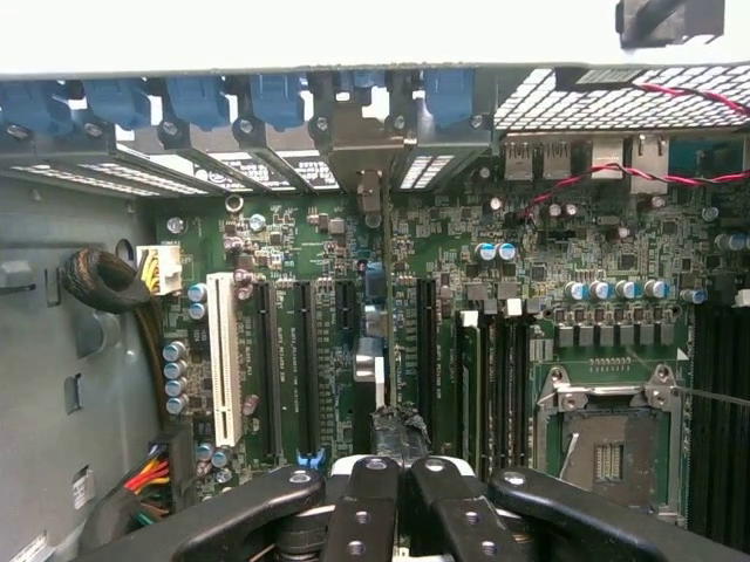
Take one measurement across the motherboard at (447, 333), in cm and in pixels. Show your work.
Actual span: about 27.3 cm
Edges: (164, 318), (692, 346)
Apparent span = sqrt((692 - 164)^2 + (346 - 318)^2) = 529 px
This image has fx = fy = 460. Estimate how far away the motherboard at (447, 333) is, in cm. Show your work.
Depth = focal length * actual span / apparent span = 460 * 27.3 / 529 = 23.7 cm
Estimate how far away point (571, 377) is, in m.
0.239
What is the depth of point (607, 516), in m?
0.080
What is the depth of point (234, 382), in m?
0.233
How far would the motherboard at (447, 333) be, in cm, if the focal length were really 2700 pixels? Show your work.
Depth = focal length * actual span / apparent span = 2700 * 27.3 / 529 = 139.3 cm
